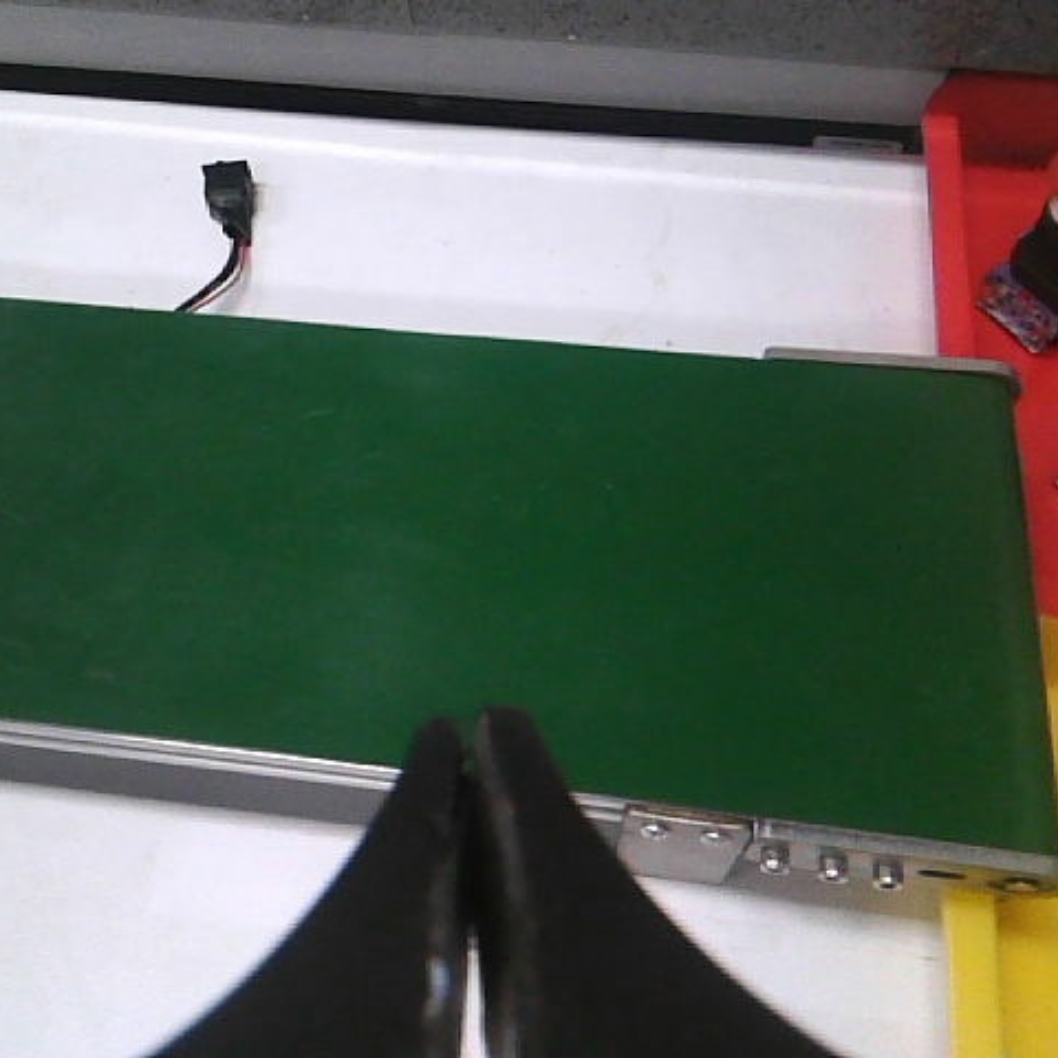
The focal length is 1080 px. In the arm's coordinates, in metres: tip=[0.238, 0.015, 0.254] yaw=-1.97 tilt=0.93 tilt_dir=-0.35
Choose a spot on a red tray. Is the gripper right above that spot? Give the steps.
Red tray: at (995, 126)
Going straight down, the gripper lands at: (545, 1024)
Offset right in the picture ≈ 0.202 m
Offset up in the picture ≈ 0.339 m
Picture right, in the arm's axes = (cos(yaw), sin(yaw)) = (cos(-1.97), sin(-1.97)) = (-0.389, -0.921)
Picture up, in the arm's axes = (-sin(yaw), cos(yaw)) = (0.921, -0.389)
Move = offset right × picture right + offset up × picture up = 0.202 × (-0.389, -0.921) + 0.339 × (0.921, -0.389) = (0.234, -0.318) m
Goal = tip + move = (0.238, 0.015) + (0.234, -0.318) = (0.472, -0.303) m
Distance to move = √(0.234² + (-0.318)²) = 0.395 m
Lined up (within 0.02 m)? 0.395 ≥ 0.02, so no
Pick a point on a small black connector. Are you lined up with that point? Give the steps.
Small black connector: at (225, 177)
Going straight down, the gripper lands at: (545, 1024)
Offset right in the picture ≈ -0.125 m
Offset up in the picture ≈ 0.346 m
Picture right, in the arm's axes = (cos(yaw), sin(yaw)) = (cos(-1.97), sin(-1.97)) = (-0.389, -0.921)
Picture up, in the arm's axes = (-sin(yaw), cos(yaw)) = (0.921, -0.389)
Move = offset right × picture right + offset up × picture up = -0.125 × (-0.389, -0.921) + 0.346 × (0.921, -0.389) = (0.367, -0.019) m
Goal = tip + move = (0.238, 0.015) + (0.367, -0.019) = (0.605, -0.004) m
Distance to move = √(0.367² + (-0.019)²) = 0.367 m
Lined up (within 0.02 m)? 0.367 ≥ 0.02, so no
